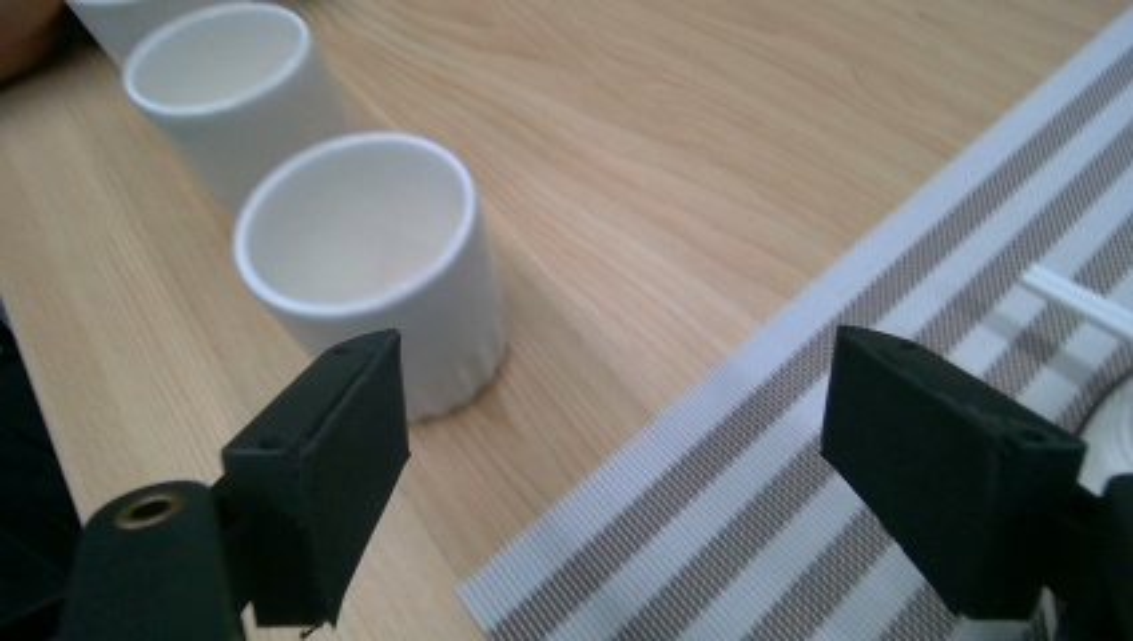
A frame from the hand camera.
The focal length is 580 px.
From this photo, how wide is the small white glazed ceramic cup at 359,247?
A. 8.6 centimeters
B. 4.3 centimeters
A
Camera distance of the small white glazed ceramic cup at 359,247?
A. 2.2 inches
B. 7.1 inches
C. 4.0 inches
B
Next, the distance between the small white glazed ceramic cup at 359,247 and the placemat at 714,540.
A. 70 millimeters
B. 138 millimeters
B
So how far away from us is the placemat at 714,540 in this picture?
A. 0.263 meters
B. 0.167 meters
B
